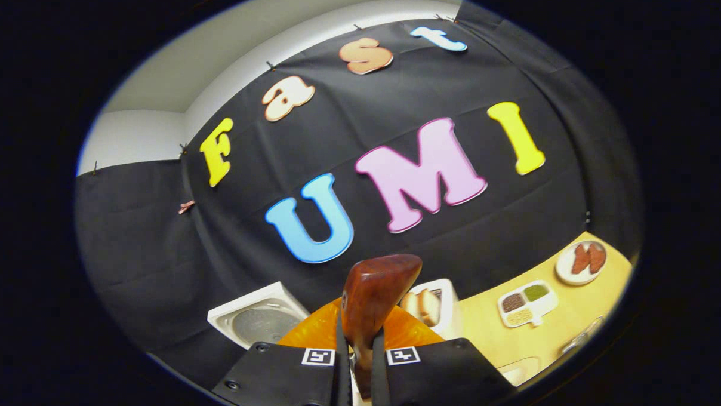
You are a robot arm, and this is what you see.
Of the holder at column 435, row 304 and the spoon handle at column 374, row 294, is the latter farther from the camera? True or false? False
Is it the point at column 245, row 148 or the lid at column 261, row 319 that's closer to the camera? lid at column 261, row 319
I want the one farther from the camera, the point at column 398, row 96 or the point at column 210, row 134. point at column 210, row 134
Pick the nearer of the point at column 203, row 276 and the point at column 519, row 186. point at column 519, row 186
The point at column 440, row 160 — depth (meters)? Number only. 0.550
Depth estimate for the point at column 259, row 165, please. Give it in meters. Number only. 0.649
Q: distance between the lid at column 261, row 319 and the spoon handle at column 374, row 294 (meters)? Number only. 0.401
